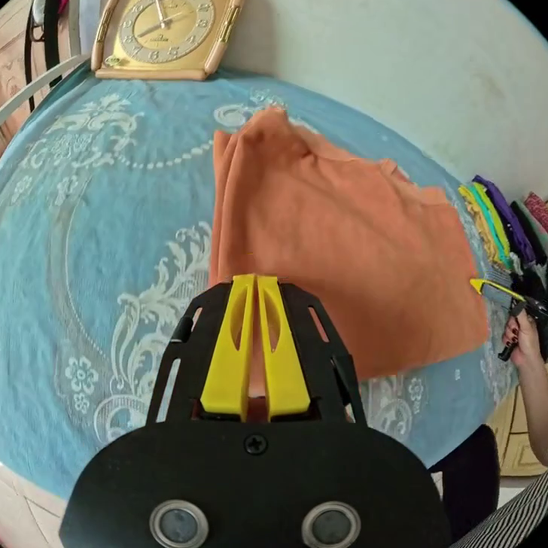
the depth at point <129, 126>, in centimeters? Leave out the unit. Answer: 32.3
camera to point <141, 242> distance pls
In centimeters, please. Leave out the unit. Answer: 25.1
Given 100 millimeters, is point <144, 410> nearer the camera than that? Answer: no
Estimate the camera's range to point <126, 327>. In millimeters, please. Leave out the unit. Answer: 207
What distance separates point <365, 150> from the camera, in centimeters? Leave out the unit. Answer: 54.4
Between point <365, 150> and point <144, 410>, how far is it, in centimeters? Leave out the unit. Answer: 75.8
